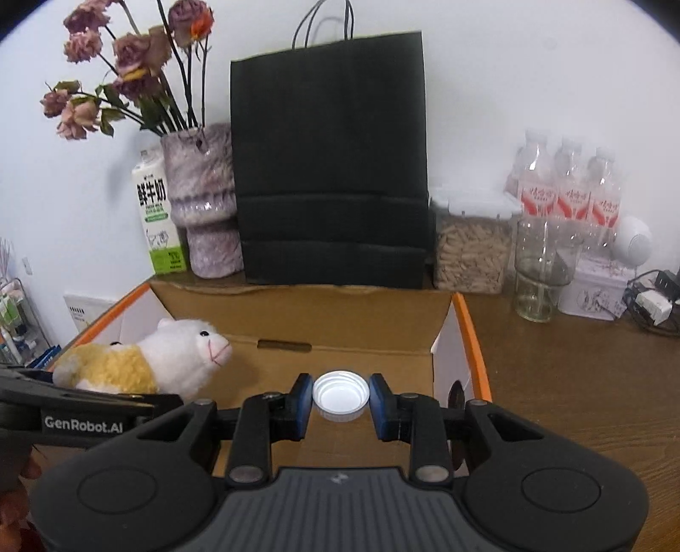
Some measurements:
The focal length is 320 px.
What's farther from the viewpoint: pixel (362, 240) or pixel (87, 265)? pixel (87, 265)
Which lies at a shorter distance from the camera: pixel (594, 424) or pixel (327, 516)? pixel (327, 516)
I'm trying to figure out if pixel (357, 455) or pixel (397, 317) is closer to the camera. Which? pixel (357, 455)
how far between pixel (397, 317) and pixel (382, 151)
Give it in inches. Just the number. 7.5
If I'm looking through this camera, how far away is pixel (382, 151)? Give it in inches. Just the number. 12.8
